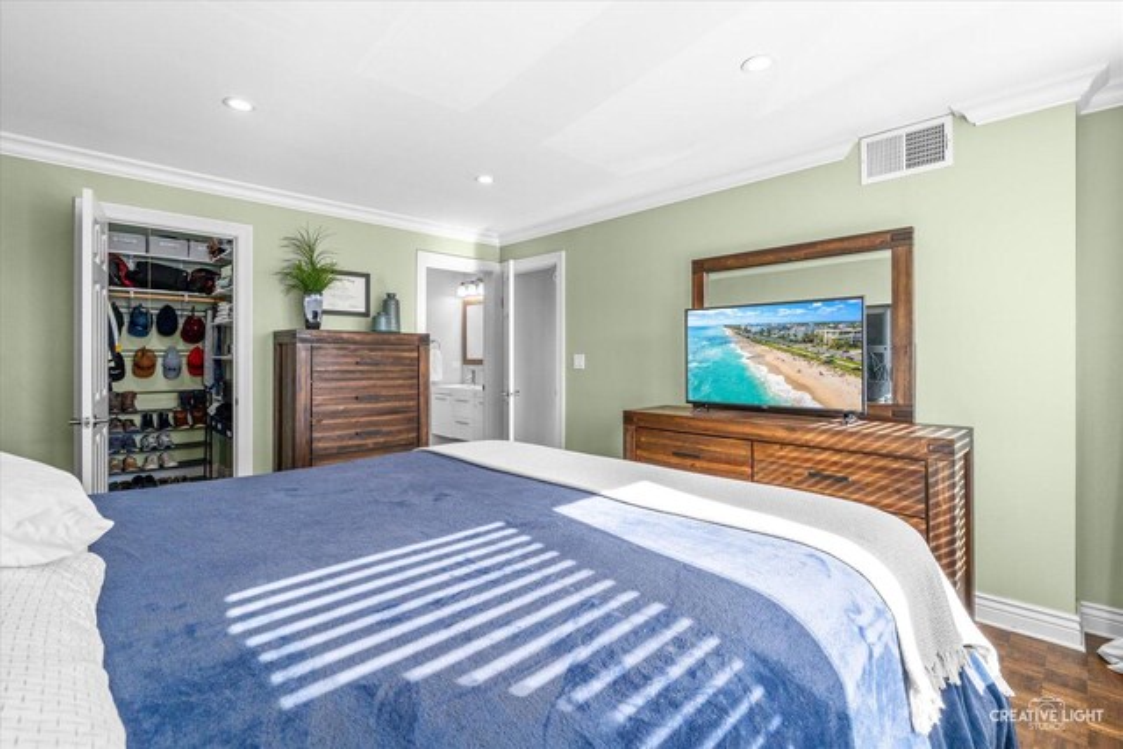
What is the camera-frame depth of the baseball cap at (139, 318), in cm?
469.1
